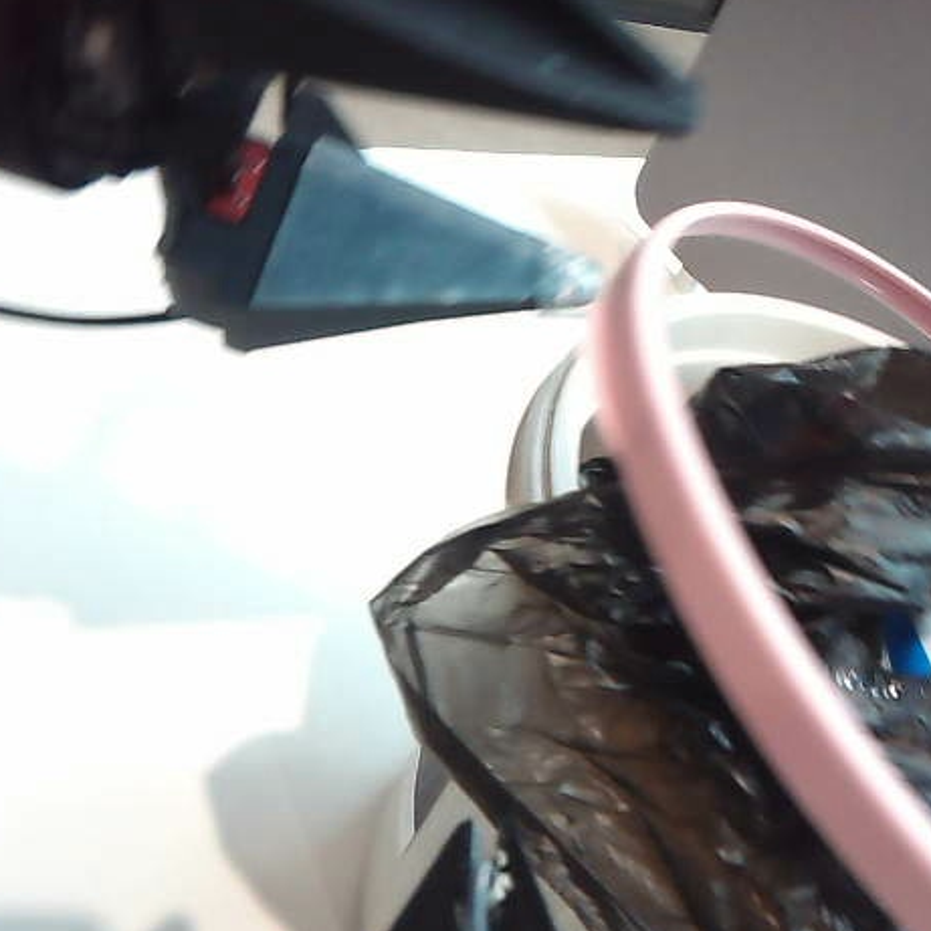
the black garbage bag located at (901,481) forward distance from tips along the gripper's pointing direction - 8.5 centimeters
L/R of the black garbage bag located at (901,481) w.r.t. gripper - Right
